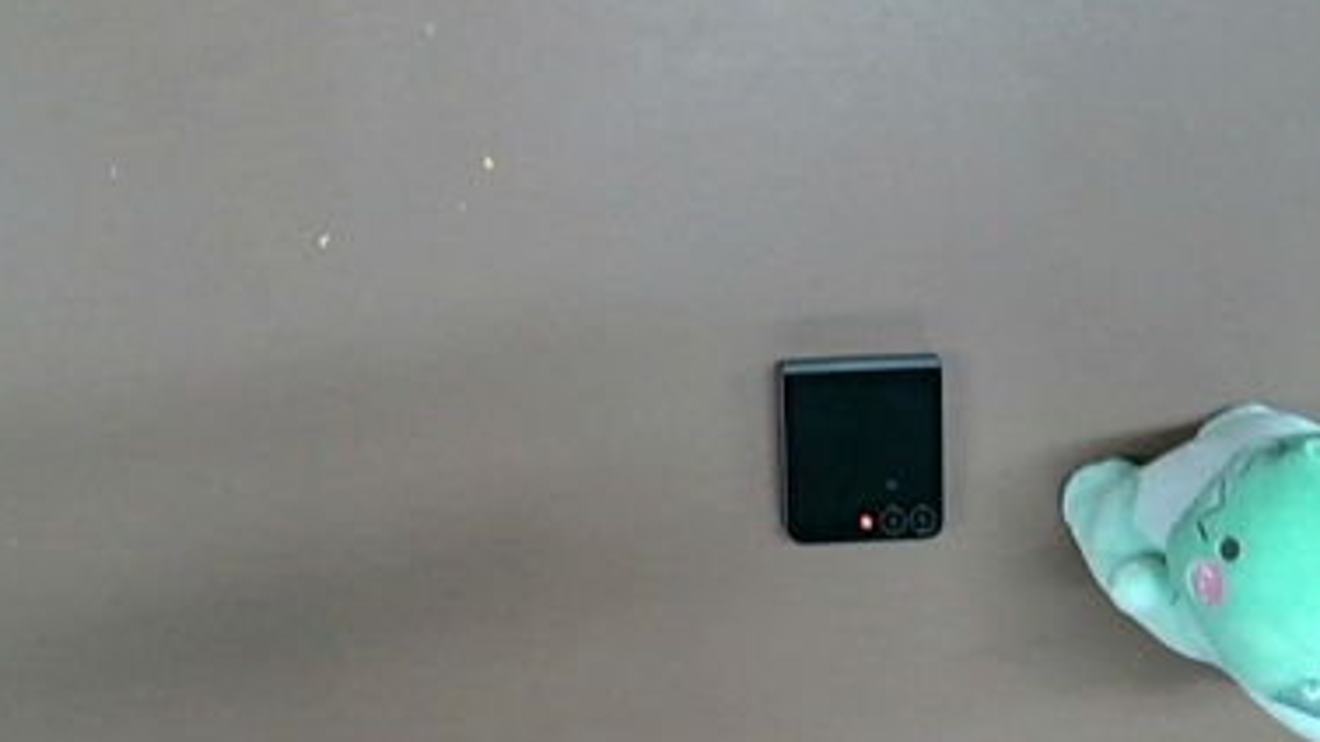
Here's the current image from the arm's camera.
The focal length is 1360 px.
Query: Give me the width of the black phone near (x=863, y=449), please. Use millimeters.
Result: about 72 millimeters
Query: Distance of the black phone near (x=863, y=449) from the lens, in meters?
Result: about 0.596 meters
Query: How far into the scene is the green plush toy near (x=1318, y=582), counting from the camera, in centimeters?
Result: about 43.7 centimeters
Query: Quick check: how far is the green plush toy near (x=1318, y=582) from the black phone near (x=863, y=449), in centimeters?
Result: about 20.3 centimeters
